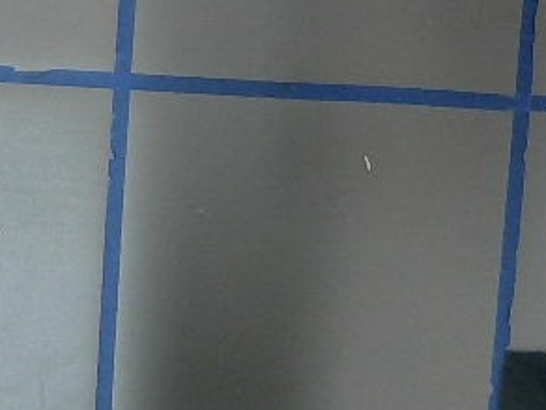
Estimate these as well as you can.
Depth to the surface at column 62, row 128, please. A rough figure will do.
Somewhere near 50 centimetres.
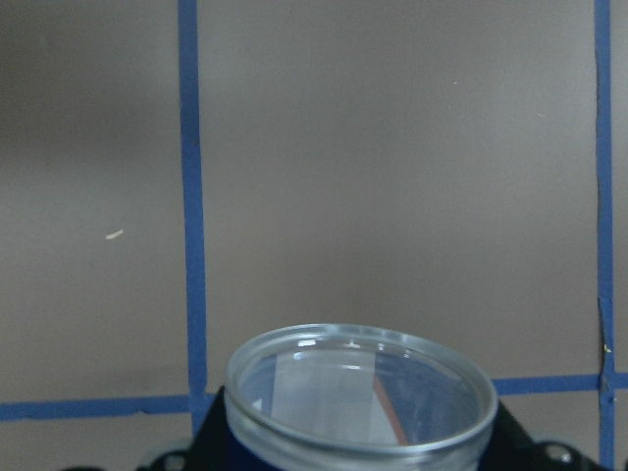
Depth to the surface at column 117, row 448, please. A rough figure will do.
Somewhere near 25 centimetres.
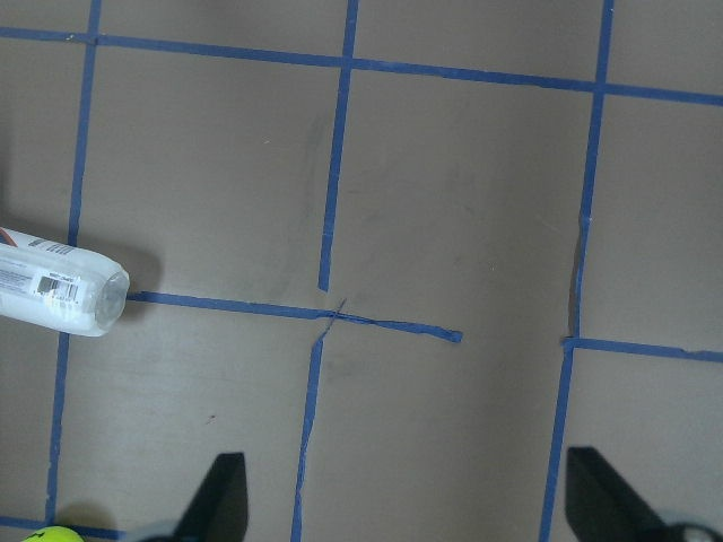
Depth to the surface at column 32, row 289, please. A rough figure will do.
Somewhere near 44 centimetres.
